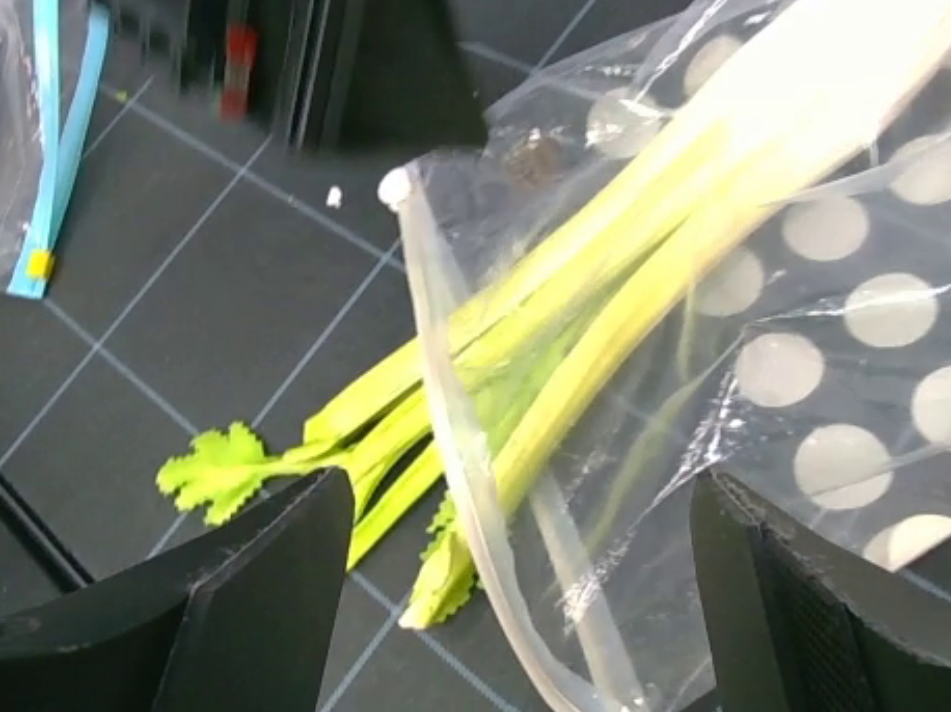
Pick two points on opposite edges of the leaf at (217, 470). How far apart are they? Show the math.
Physical size ≈ 4.3 cm
Edge pixels: (179, 509), (254, 434)
Apparent size = √((254 − 179)² + (509 − 434)²) = 106 px
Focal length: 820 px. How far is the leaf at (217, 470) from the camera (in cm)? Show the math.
Depth = focal length × physical size ÷ apparent size = 820 × 4.3 ÷ 106 = 33.3 cm
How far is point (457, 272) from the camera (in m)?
0.32
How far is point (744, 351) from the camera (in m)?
0.28
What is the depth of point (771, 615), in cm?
10.0
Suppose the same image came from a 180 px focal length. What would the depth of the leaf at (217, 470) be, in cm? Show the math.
Depth = focal length × physical size ÷ apparent size = 180 × 4.3 ÷ 106 = 7.3 cm
